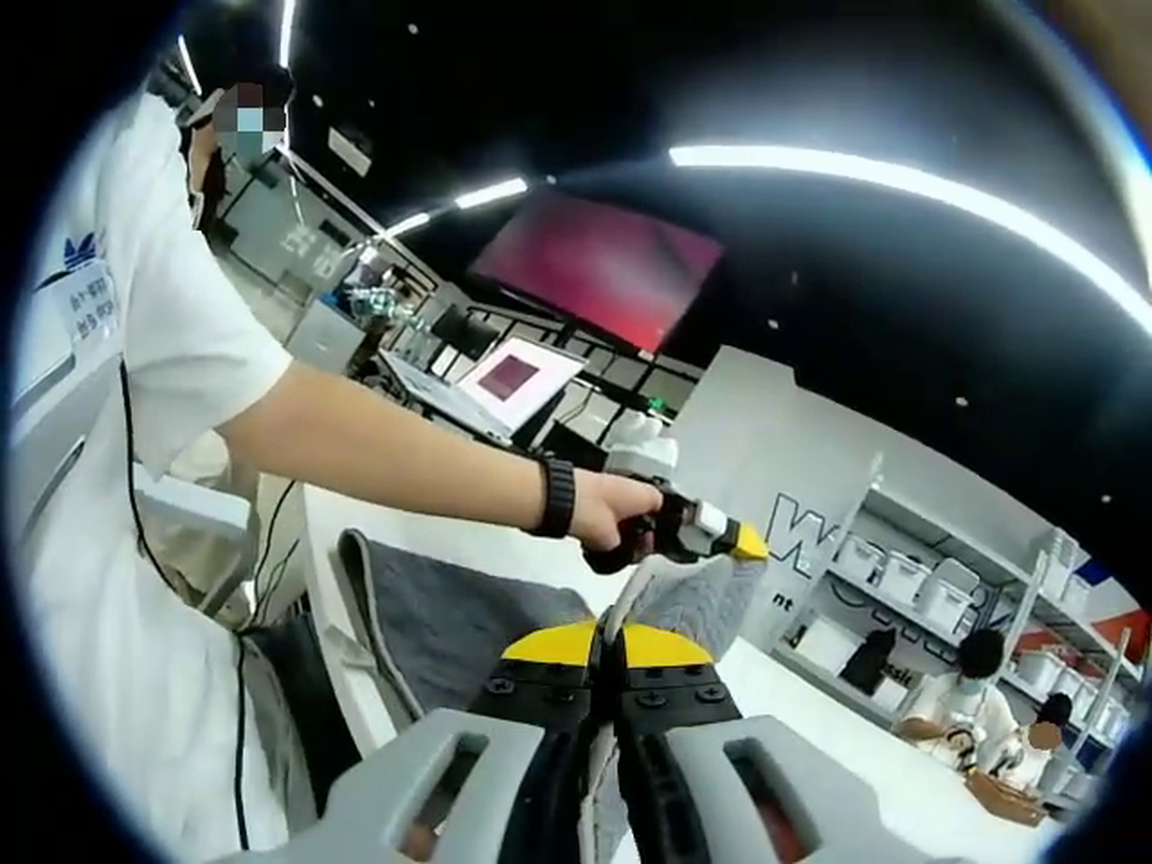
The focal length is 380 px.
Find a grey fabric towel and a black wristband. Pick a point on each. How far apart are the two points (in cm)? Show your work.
Grey fabric towel: pixel (477, 621), depth ~ 29.0 cm
Black wristband: pixel (555, 495), depth ~ 28.9 cm
Gap in the image plane ~ 13.1 cm
Depth gap = 29.0 - 28.9 = 0.1 cm
Straight-line distance = sqrt(gap in the image plane**2 + depth gap**2) = sqrt(13.1**2 + 0.1**2) = 13.1 cm
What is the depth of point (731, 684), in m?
0.543
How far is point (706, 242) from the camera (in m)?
0.758
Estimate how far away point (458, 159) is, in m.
2.821
